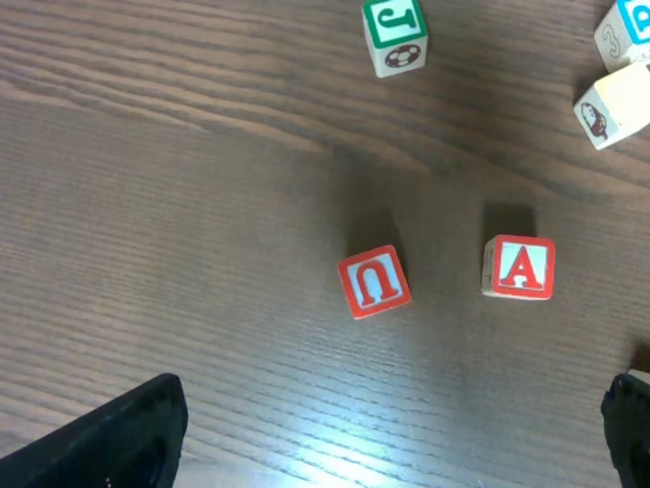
[request] Coming at the block located at (370, 270) from the side opposite the blue-lettered cube located at (641, 27): is that the left or right in the camera image?
[reply] left
[request] If the blue-lettered cube located at (641, 27) is struck on the side facing away from the block located at (370, 270), which way does it get knocked from the camera's view, right or left?
[reply] left
[request] If you read the image row by row starting at the top edge, which of the block located at (370, 270) or the blue-lettered cube located at (641, 27) comes up first?
[reply] the blue-lettered cube
